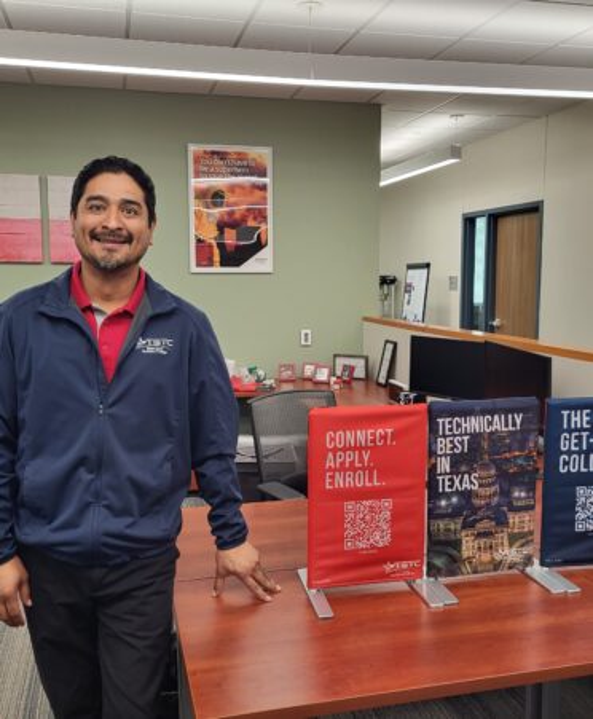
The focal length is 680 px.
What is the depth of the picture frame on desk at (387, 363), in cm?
443.4
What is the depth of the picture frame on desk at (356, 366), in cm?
482.4
